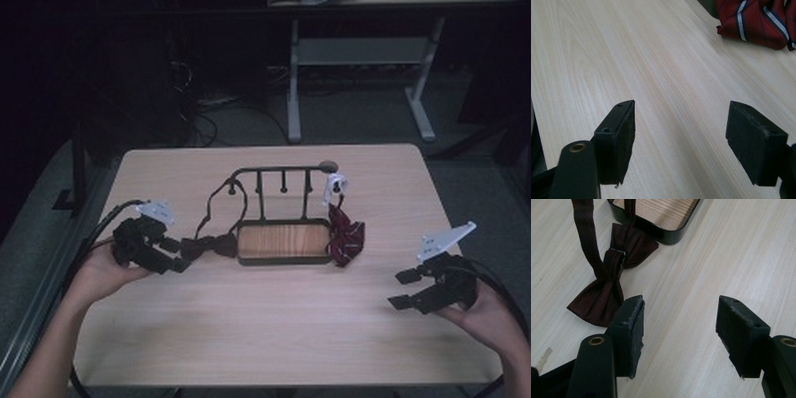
**If I'm looking through this camera, how far away is the tray at pixel (664,220)? Use a full sentence.**
The tray at pixel (664,220) lies at roughly 22.0 centimetres from the camera.

**If I'm looking through this camera, how far away is point (682,260)? Use a full sentence.**
Point (682,260) lies at roughly 21.9 centimetres from the camera.

**If I'm looking through this camera, how far away is point (653,266)? Use a full sentence.**
Point (653,266) lies at roughly 21.4 centimetres from the camera.

**If I'm looking through this camera, how far away is point (590,327)? Use a full sentence.**
Point (590,327) lies at roughly 19.3 centimetres from the camera.

**If I'm looking through this camera, how far away is point (609,280)? Use a full sentence.**
Point (609,280) lies at roughly 18.3 centimetres from the camera.

**If I'm looking through this camera, how far away is point (647,293)? Use a full sentence.**
Point (647,293) lies at roughly 20.6 centimetres from the camera.

**Depth estimate for point (702,286), please. Use a full sentence.**
The scene depth at point (702,286) is 21.2 centimetres.

